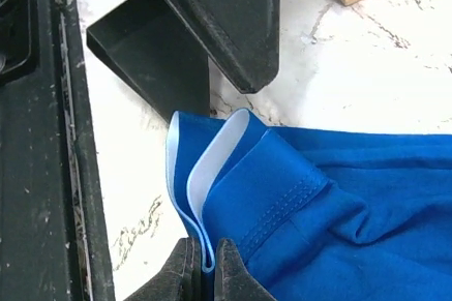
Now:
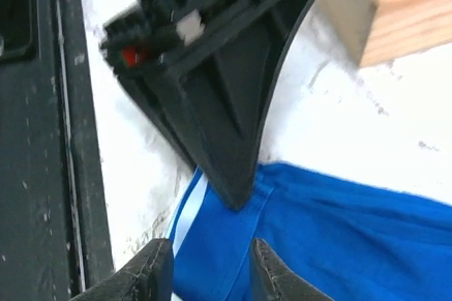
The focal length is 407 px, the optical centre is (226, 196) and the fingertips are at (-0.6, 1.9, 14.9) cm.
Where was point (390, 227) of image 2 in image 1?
[415, 177]
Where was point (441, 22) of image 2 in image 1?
out of view
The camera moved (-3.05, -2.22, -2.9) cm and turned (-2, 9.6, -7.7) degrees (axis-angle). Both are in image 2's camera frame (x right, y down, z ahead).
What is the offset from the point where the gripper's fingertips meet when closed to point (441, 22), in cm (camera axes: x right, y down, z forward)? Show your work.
In image 1: out of view, so can't triangulate
Estimated depth ≈ 24.2 cm
Right of the camera ≈ 12.9 cm
Down from the camera ≈ -10.5 cm
Offset = (right, down, depth) - fingertips = (12.9, -10.5, 24.2) - (-0.6, 1.9, 14.9) = (13.5, -12.4, 9.3) cm
Between the fingers? no
